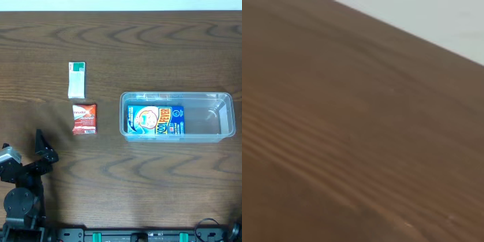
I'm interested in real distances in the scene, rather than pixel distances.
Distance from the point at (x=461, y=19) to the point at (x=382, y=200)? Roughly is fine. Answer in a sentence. distance from the point at (x=382, y=200) to the point at (x=461, y=19) is roughly 34 centimeters
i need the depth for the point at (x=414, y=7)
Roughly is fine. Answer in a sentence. The range from the camera to the point at (x=414, y=7) is 62 centimeters.
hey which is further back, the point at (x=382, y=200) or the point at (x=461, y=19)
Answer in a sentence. Comparing the point at (x=461, y=19) and the point at (x=382, y=200), the more distant object is the point at (x=461, y=19).
